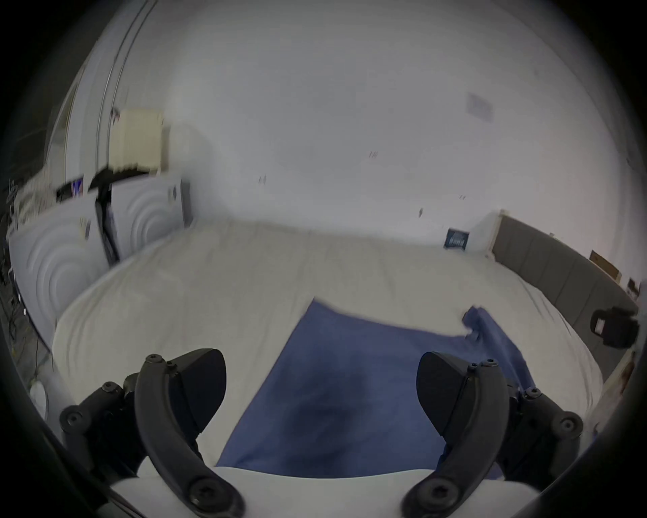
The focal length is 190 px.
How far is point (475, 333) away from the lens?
15.48 inches

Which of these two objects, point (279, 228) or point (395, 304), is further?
point (279, 228)

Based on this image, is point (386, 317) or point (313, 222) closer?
point (386, 317)

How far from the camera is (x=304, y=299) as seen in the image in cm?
50.3

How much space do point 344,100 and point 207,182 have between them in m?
1.040

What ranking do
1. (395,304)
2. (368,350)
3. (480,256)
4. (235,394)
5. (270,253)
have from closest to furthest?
(235,394) → (368,350) → (395,304) → (270,253) → (480,256)

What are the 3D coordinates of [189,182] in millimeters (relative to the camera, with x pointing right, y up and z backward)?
(-999, 575, -1134)

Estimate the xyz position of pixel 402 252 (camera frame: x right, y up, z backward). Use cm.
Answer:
(38.8, 3.7, -89.6)

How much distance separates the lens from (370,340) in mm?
393

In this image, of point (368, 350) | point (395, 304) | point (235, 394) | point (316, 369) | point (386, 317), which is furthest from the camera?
point (395, 304)

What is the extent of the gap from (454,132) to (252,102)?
4.088ft

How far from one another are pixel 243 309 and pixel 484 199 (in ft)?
4.806

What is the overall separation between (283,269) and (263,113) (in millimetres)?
983

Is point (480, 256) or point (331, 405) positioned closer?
point (331, 405)

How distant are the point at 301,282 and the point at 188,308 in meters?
0.332

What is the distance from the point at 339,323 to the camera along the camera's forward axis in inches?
17.10

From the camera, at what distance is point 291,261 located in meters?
0.699

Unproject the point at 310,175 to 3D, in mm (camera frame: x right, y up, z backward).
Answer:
(-75, 489, -1048)

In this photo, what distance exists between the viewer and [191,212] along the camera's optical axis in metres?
1.230

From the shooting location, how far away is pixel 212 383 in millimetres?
71

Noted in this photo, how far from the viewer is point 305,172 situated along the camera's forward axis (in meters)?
1.041

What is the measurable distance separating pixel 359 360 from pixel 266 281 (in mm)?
353

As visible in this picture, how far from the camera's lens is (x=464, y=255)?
954mm
